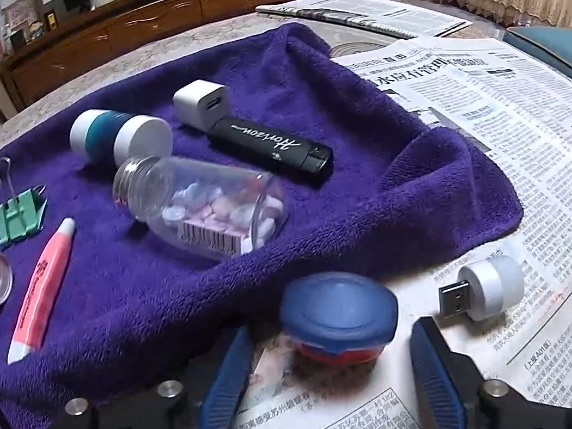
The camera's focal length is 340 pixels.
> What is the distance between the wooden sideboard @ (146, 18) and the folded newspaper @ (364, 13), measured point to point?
Roughly 167.9 cm.
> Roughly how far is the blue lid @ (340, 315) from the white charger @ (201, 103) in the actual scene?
They're about 16.1 cm apart.
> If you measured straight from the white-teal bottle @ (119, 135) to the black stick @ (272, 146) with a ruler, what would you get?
Straight line: 8.6 cm.
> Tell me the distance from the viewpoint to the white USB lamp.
Estimated at 11.3 cm.
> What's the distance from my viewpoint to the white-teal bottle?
I'd say 14.8 cm.
